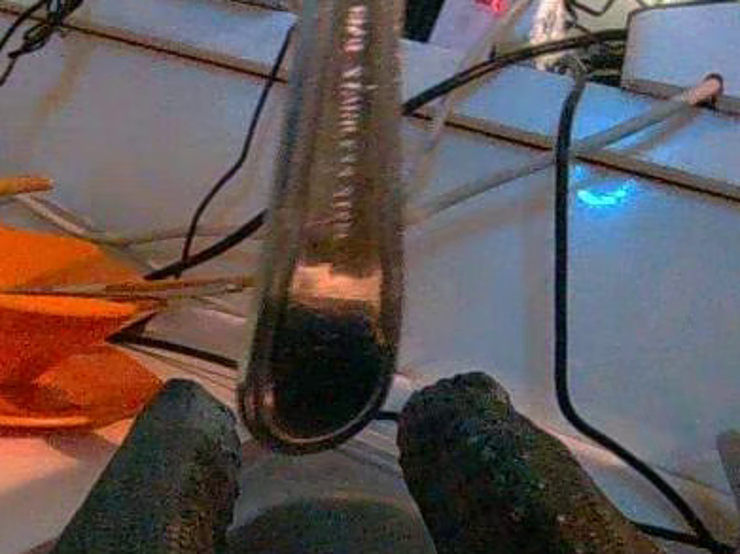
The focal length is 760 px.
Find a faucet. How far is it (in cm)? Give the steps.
Pixel: (330, 284)
Endpoints: (279, 169), (401, 188)
Span in pixels = √((401 - 279)² + (188 - 169)²) = 123 px
Real span ≈ 1.5 cm
Distance = focal length × real span / span in pixels = 760 × 1.5 / 123 = 9.3 cm
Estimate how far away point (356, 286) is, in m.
0.09
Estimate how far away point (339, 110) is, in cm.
8.9
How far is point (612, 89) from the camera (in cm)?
40.9
